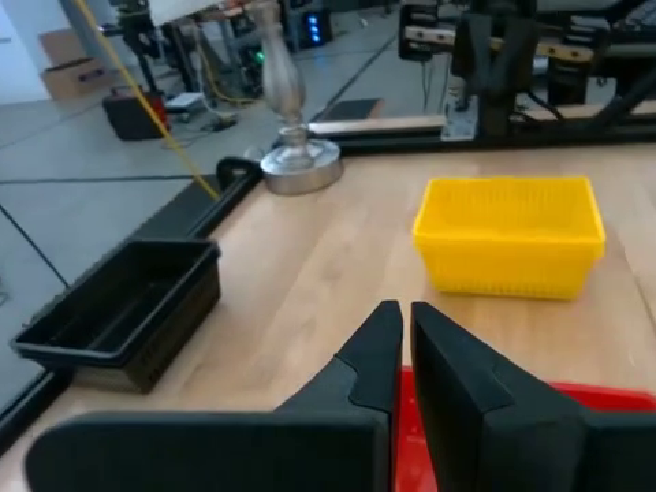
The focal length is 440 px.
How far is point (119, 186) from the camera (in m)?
3.174
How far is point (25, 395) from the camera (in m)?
0.368
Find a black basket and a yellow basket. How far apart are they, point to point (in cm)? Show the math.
Black basket: at (112, 330), depth: about 43.0 cm
Yellow basket: at (520, 219), depth: about 46.6 cm
Offset across the image: about 42.4 cm
Depth offset = 46.6 - 43.0 = 3.6 cm
Distance = sqrt(offset across the image^2 + depth offset^2) = sqrt(42.4^2 + 3.6^2) = 42.6 cm
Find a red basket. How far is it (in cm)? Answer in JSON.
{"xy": [602, 398], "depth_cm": 23.1}
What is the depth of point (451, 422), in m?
0.072
